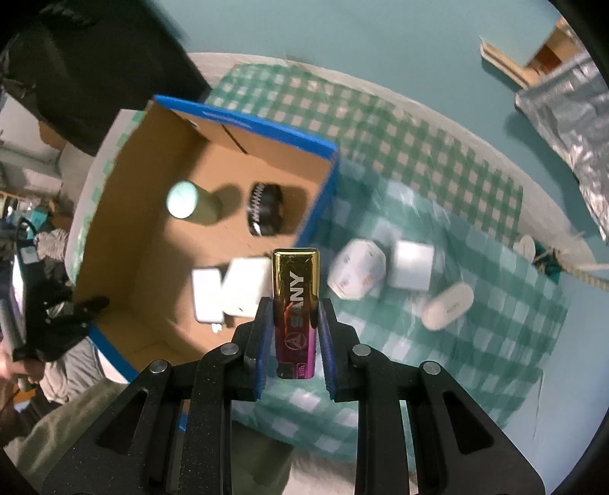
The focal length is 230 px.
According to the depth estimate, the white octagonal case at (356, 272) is two hundred fifty-three millimetres from the camera.
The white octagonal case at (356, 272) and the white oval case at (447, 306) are one hundred twenty-three millimetres apart.
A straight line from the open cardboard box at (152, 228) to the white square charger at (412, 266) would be three hundred sixty-three millimetres long.
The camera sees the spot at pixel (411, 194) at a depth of two hundred sixty-seven millimetres.
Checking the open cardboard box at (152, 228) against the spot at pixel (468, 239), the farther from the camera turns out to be the open cardboard box at (152, 228).
